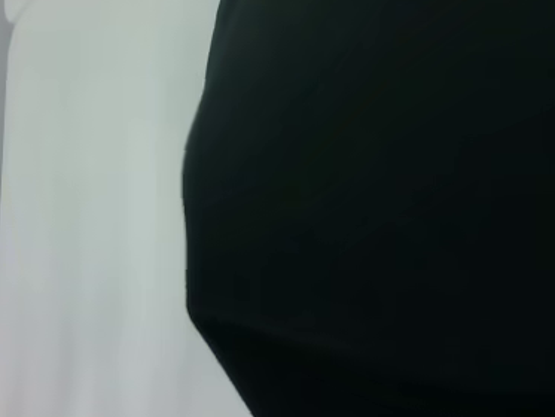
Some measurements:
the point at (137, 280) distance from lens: 0.442 meters
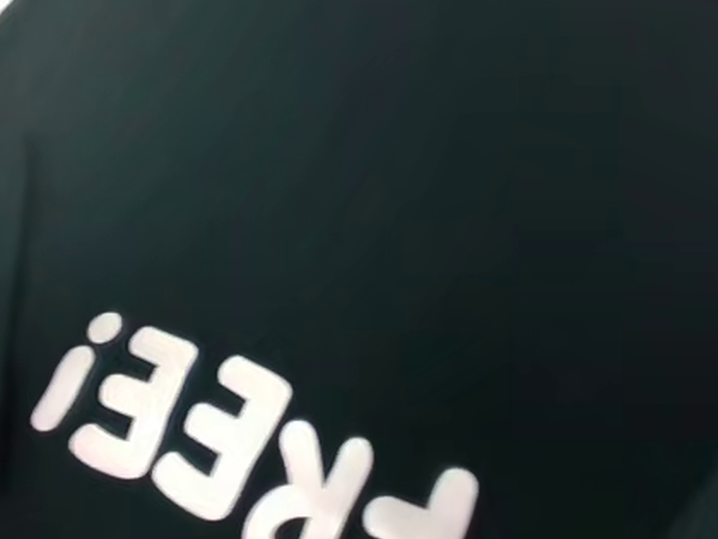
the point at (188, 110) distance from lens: 0.448 meters
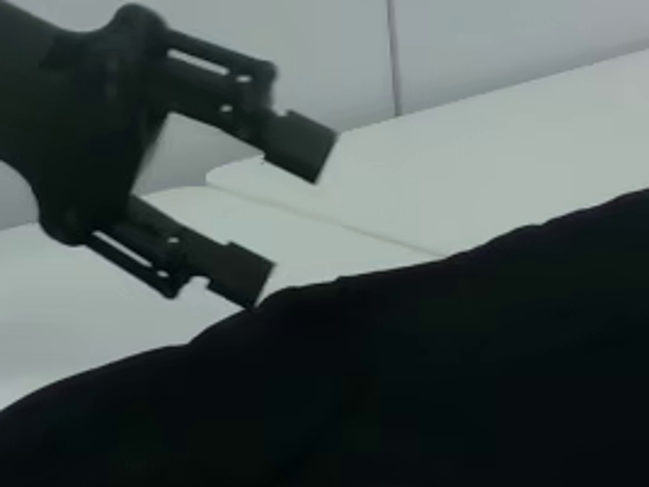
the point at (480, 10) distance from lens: 1.037 meters
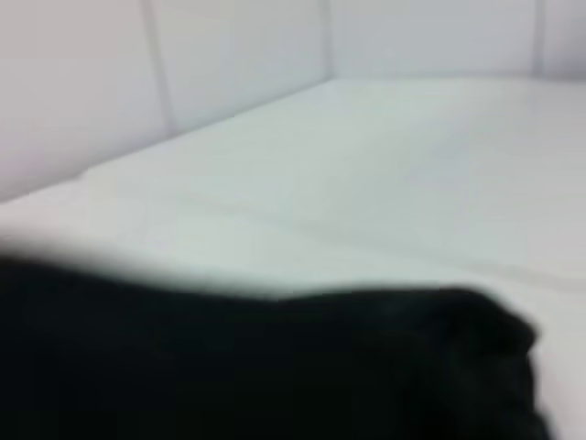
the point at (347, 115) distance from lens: 0.920 meters
